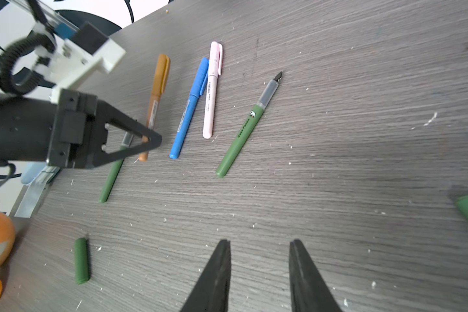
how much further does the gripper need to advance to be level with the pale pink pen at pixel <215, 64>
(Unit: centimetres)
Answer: 23.9 centimetres.
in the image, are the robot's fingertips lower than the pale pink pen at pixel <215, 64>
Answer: Yes.
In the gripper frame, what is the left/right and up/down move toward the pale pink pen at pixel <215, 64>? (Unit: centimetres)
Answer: 6.9 centimetres to the left, 2.4 centimetres up.
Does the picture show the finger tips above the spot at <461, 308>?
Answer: Yes.
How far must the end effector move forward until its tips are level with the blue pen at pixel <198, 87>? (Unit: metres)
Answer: 0.227 metres.
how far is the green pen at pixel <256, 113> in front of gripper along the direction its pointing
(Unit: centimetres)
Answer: 14.9 centimetres.
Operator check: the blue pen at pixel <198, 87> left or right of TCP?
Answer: Left.
